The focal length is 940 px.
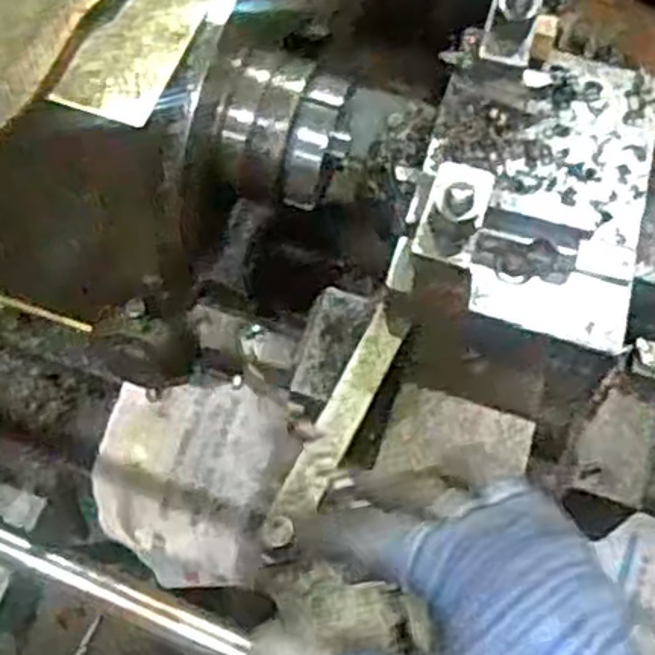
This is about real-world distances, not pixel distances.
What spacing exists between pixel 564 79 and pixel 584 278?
124 millimetres

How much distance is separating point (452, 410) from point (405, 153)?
16.4 cm

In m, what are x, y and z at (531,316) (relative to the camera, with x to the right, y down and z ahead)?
(0.096, -0.006, 0.452)

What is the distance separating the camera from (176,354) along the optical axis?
515mm

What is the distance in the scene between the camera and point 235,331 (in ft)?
1.729

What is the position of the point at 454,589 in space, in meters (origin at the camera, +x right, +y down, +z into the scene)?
(0.037, 0.078, 0.291)

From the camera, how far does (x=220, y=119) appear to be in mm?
428

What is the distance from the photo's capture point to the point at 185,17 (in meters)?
0.387

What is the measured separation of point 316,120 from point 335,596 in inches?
8.33

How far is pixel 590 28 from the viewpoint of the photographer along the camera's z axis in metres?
0.627

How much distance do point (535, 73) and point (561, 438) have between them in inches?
7.44

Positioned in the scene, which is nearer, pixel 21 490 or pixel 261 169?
pixel 261 169

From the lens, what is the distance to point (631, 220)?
1.568ft

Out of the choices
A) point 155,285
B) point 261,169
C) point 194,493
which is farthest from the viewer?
point 194,493

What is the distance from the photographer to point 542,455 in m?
0.475

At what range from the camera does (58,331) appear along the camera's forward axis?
63.0 cm

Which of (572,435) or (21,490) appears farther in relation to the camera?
(21,490)

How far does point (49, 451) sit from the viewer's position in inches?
24.70

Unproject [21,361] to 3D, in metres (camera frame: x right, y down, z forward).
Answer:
(-0.207, 0.023, 0.628)

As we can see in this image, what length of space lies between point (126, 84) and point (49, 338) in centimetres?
29.7

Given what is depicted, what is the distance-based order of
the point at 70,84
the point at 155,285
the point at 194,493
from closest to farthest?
the point at 70,84, the point at 155,285, the point at 194,493

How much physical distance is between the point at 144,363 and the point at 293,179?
0.480 ft
